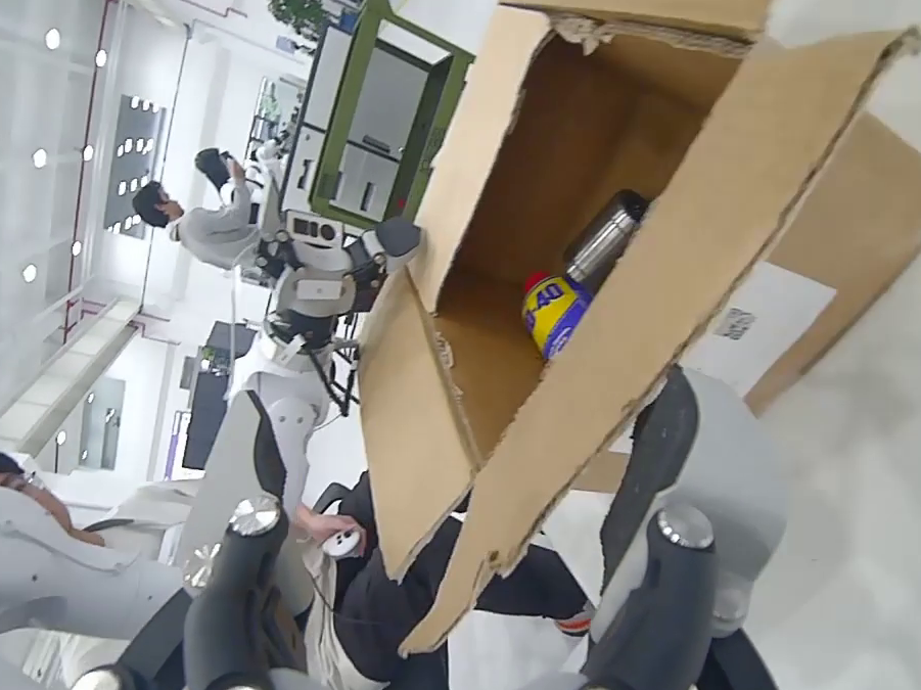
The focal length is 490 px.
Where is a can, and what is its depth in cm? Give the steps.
Position in the image: (553, 301)
Endpoints: (532, 335), (567, 278)
Size in the image = √((567 − 532)² + (335 − 278)²) = 67 px
Actual size ≈ 5.5 cm
Distance = focal length × actual size ÷ size in the image = 490 × 5.5 ÷ 67 = 40.2 cm
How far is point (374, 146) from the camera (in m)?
1.920
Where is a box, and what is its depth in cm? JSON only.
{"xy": [721, 139], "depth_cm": 17.0}
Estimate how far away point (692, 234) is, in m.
0.174
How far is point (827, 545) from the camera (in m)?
0.248
